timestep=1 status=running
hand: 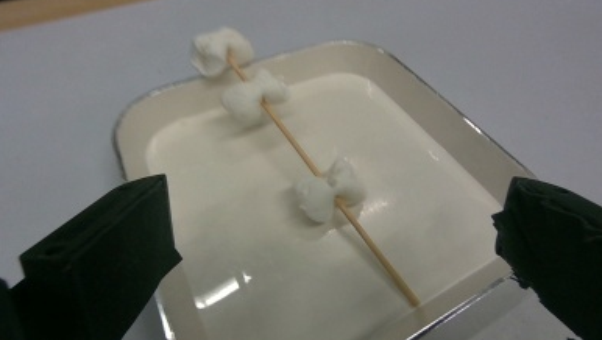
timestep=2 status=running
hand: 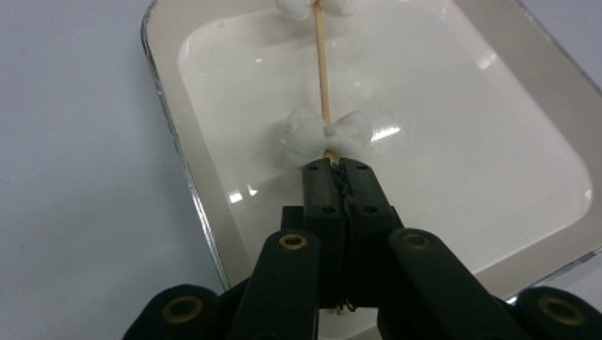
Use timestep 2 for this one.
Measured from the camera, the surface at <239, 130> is 13cm away.
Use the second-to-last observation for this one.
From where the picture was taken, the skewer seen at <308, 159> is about 16cm away.
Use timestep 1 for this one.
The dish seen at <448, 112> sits 17cm from the camera.
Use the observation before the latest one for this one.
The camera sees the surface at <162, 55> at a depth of 22cm.
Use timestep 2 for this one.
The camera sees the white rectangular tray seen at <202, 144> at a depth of 12cm.
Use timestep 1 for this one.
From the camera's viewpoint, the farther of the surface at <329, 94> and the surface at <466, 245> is the surface at <329, 94>.
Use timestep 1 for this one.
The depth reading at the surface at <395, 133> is 18cm.
